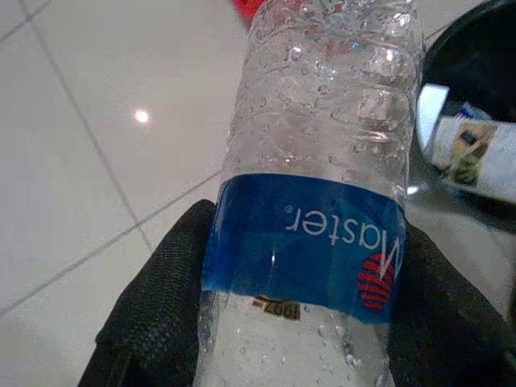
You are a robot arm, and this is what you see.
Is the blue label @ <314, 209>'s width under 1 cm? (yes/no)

No

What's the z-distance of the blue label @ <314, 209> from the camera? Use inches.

Maybe 2.7 in.

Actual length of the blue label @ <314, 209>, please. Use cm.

4.3 cm, roughly.

